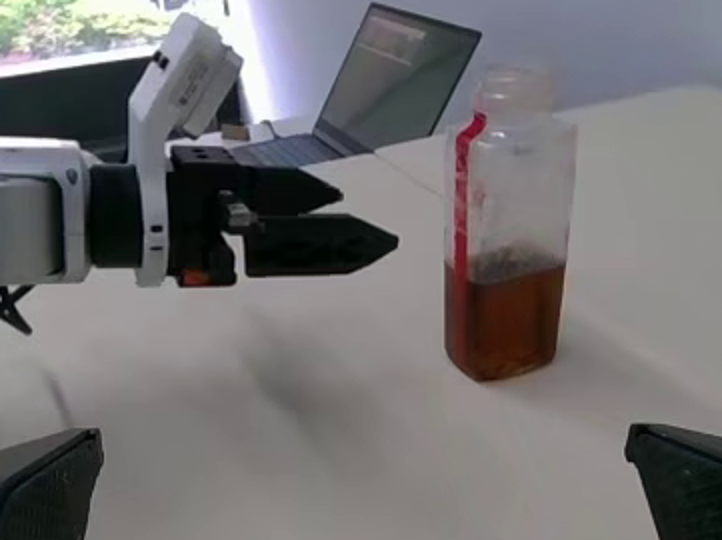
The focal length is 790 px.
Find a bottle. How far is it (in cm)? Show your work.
Location: (513, 159)
Edge pixels: (503, 377), (515, 66)
Apparent span = √((515 - 503)² + (377 - 66)²) = 311 px
Physical span ≈ 15.5 cm
Distance = focal length · physical span / apparent span = 790 · 15.5 / 311 = 39.4 cm
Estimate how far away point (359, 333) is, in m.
0.475
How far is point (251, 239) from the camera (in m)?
0.362
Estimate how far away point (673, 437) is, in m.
0.095
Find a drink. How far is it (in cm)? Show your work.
Location: (501, 313)
Edge pixels: (447, 314), (559, 314)
Apparent span = 559 - 447 = 112 px
Physical span ≈ 5.8 cm
Distance = focal length · physical span / apparent span = 790 · 5.8 / 112 = 40.9 cm
